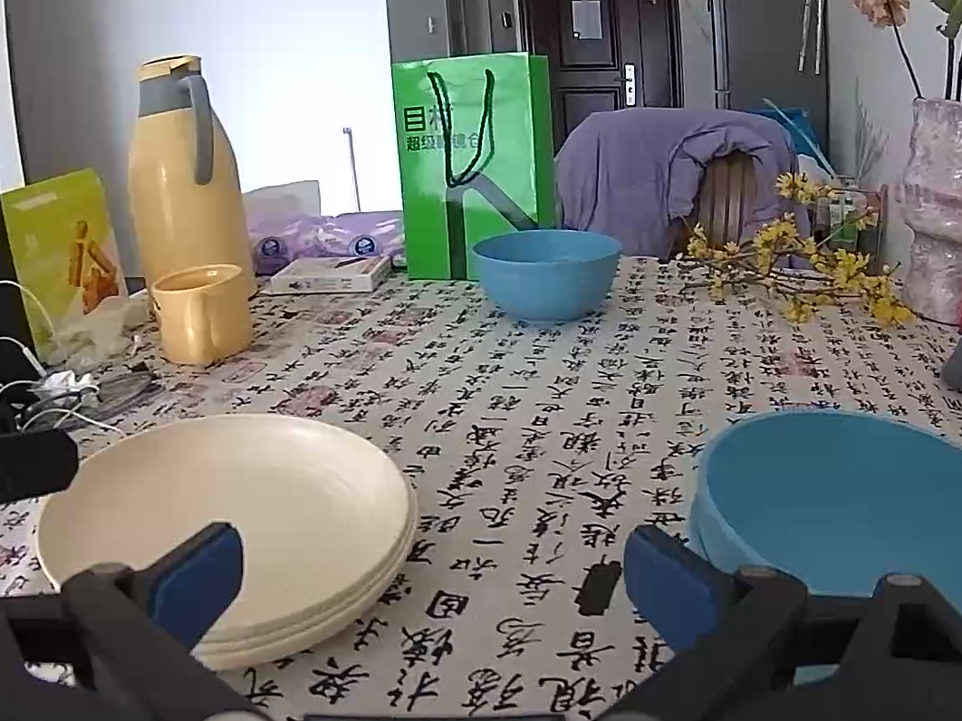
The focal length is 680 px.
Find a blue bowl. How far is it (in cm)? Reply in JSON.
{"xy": [547, 278], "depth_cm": 60.5}
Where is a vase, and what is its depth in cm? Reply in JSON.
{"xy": [959, 168], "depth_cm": 51.6}
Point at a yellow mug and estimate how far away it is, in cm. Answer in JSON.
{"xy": [205, 319], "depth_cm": 60.6}
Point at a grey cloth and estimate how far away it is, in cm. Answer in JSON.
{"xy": [627, 171], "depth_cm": 132.8}
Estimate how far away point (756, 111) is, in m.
2.755
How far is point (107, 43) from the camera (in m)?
3.306
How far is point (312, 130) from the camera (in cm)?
312.1
